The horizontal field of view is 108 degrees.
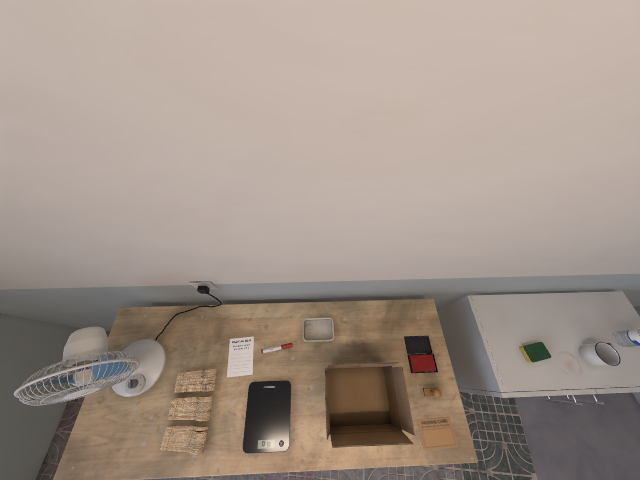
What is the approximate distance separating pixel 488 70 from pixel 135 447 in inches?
56.05

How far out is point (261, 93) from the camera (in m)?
0.308

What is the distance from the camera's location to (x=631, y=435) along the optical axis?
1522 mm

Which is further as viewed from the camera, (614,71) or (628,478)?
(628,478)

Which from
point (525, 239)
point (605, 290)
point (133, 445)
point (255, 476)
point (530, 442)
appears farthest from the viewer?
point (530, 442)

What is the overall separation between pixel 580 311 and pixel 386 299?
0.907 m

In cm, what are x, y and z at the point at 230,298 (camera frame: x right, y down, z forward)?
(-43.6, 28.5, 113.0)

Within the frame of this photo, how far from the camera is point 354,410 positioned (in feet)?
2.977

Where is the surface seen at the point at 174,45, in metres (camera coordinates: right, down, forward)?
(-0.163, -0.218, 0.260)

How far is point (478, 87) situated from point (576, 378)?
1350mm

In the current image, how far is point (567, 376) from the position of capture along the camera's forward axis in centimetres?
98.2

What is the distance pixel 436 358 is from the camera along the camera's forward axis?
1007mm

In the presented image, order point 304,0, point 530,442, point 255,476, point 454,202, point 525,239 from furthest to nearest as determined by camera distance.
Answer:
1. point 530,442
2. point 255,476
3. point 525,239
4. point 454,202
5. point 304,0

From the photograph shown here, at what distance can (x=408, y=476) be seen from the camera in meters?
1.407

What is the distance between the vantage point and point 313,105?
12.75 inches

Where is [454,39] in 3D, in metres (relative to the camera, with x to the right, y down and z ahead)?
(0.153, -0.228, 0.264)

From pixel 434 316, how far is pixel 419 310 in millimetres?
71

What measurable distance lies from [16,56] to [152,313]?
1.073 m

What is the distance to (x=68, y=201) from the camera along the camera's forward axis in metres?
0.481

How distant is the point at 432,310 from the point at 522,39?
105.9 centimetres

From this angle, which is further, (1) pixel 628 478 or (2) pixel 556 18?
(1) pixel 628 478

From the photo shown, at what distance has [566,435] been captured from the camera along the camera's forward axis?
1.517 m

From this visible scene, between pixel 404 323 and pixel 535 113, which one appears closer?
pixel 535 113
